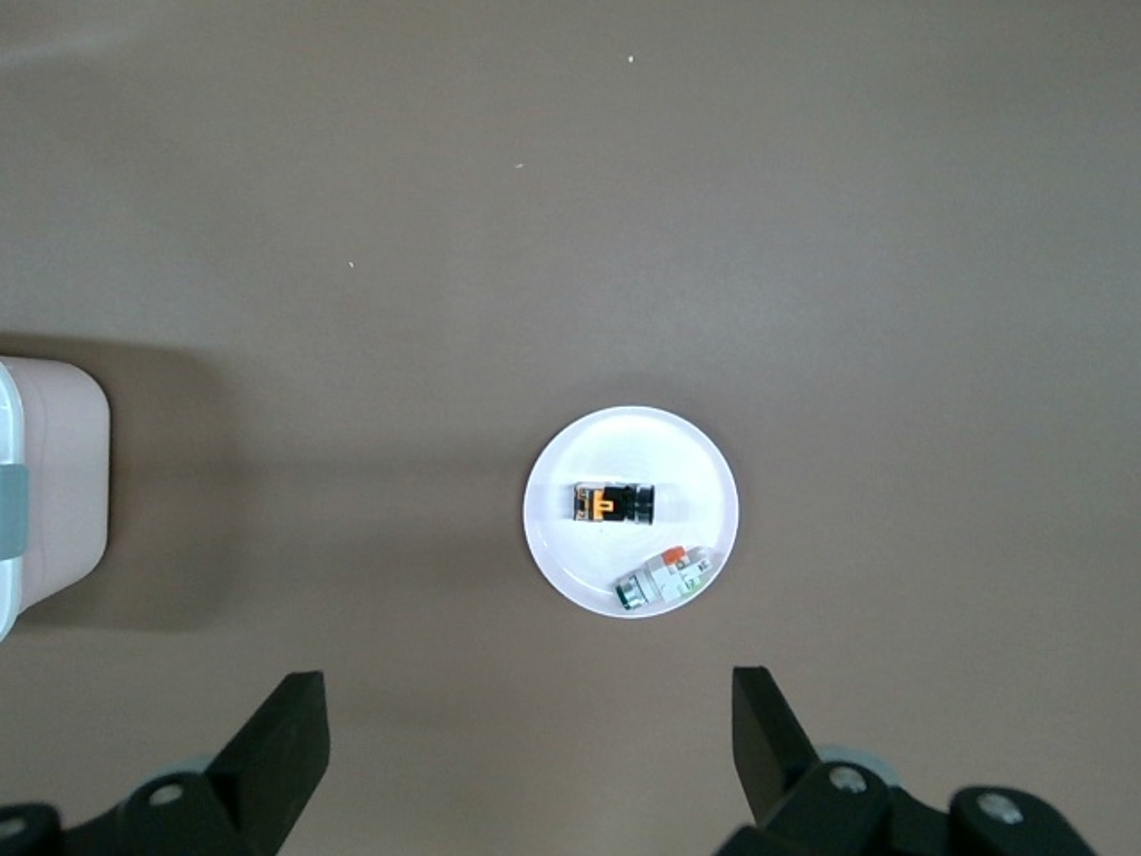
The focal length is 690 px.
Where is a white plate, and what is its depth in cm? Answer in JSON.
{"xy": [555, 480], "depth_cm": 60.4}
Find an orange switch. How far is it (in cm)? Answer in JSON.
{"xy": [615, 503], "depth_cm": 57.0}
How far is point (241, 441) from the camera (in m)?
0.609
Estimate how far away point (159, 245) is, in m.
0.595
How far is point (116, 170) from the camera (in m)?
0.590
